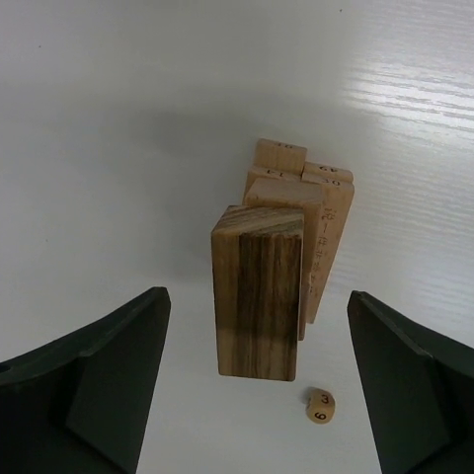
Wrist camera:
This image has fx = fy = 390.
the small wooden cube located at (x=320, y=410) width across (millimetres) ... 17
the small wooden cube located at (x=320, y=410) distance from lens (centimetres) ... 24.6
